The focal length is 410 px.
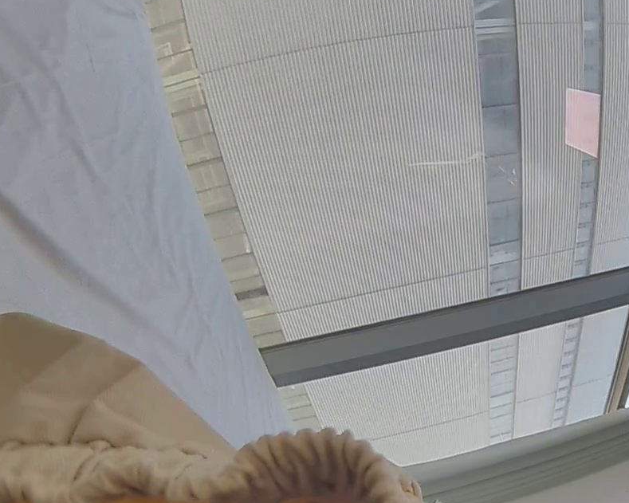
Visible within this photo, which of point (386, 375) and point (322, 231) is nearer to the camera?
point (322, 231)

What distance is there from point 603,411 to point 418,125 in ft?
6.178

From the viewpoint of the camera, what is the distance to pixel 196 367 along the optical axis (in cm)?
90.7

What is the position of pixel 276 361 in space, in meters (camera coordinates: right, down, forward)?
(-0.153, 0.412, 1.555)

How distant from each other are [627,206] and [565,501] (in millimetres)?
1588

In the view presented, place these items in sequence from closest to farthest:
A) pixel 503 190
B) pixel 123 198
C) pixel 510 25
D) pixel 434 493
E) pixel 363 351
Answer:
pixel 123 198 → pixel 510 25 → pixel 503 190 → pixel 363 351 → pixel 434 493

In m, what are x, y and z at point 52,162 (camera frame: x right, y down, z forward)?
(-0.382, -0.132, 0.569)

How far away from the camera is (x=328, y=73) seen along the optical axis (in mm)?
1160

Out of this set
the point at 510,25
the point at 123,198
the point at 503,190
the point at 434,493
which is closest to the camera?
the point at 123,198

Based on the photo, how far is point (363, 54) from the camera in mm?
1132

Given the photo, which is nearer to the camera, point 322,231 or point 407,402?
point 322,231

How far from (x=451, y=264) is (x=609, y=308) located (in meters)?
0.703

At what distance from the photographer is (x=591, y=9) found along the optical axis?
40.51 inches

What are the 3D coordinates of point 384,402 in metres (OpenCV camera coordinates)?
(0.273, 0.618, 1.613)

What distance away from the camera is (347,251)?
1434 millimetres

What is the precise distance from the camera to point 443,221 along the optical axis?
1.387 metres

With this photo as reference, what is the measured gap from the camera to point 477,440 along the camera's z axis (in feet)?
5.800

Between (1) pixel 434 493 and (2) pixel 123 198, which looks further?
(1) pixel 434 493

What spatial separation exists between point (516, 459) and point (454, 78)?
1680mm

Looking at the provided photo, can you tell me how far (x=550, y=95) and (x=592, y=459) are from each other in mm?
1871

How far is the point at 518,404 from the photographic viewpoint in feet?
5.534

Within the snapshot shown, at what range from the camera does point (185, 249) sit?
1.016 meters

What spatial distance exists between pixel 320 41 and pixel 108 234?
779 millimetres
